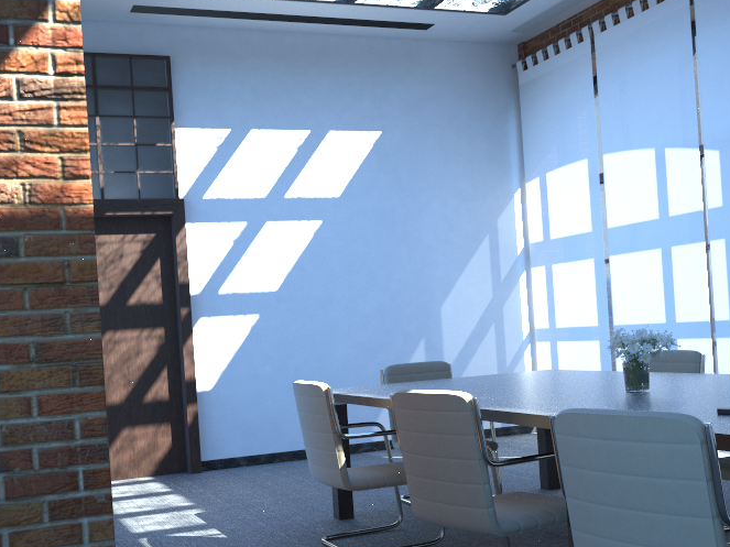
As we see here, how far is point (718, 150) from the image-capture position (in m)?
7.55

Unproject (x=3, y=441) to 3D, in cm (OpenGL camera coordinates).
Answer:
(-89, -41, -236)

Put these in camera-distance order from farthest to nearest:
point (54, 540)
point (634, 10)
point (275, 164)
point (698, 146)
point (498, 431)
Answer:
point (498, 431) > point (275, 164) > point (634, 10) > point (698, 146) > point (54, 540)

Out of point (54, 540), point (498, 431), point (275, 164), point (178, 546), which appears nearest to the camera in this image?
point (54, 540)

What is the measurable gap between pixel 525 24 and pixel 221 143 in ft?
10.3

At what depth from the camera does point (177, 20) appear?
871 centimetres

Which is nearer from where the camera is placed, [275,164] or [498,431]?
[275,164]

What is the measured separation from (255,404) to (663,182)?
403cm

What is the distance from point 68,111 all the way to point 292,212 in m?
6.66

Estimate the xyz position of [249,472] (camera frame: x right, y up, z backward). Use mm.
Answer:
(-1002, -1728, -8359)

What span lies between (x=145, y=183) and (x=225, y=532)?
3763mm

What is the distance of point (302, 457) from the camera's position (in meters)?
8.98

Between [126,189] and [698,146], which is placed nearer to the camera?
[698,146]

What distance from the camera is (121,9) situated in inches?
328

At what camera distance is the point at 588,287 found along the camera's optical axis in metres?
9.11

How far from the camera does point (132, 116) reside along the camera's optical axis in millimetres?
8572

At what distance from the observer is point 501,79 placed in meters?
10.1

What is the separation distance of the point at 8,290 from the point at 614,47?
7260 millimetres

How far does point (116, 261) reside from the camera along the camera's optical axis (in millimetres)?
8530

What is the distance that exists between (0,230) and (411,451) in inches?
84.2

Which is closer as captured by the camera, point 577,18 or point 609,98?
point 609,98

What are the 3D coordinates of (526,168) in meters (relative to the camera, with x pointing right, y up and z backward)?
(1.64, 1.06, -10.01)

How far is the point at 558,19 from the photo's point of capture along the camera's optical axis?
9479 mm
